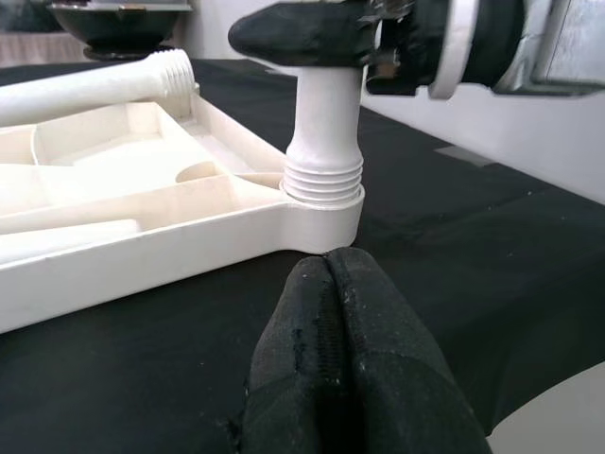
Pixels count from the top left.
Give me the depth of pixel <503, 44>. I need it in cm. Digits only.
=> 17.0
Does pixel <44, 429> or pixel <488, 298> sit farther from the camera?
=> pixel <488, 298>
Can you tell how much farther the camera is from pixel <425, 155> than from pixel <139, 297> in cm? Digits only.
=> 22.3
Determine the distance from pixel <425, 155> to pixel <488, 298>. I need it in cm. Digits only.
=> 24.4
